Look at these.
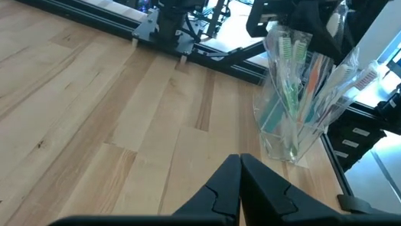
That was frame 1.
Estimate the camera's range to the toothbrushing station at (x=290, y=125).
359 mm.
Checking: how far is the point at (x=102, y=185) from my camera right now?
Somewhere near 273 mm.
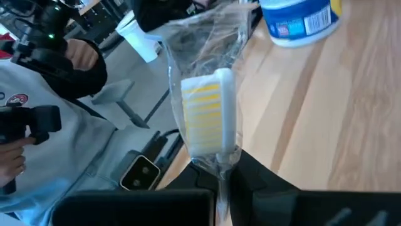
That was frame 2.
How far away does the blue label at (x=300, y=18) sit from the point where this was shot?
Somewhere near 283 mm.
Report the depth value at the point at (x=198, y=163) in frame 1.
The camera is 337 mm from the point at (x=198, y=163) in frame 1.
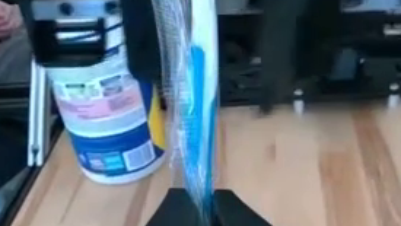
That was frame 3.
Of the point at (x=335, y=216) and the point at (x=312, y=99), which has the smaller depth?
Closer: the point at (x=335, y=216)
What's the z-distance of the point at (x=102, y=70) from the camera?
The depth is 440 mm.
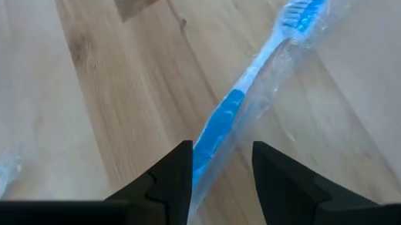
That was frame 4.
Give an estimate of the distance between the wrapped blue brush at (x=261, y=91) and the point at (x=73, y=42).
131 mm or so.
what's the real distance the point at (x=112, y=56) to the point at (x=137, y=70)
Roughly 22 mm.
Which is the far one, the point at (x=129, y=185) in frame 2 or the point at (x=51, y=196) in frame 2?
The point at (x=51, y=196) in frame 2 is further.
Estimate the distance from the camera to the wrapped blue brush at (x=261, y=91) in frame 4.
About 126 mm from the camera.
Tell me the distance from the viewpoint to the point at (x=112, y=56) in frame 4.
158 mm.
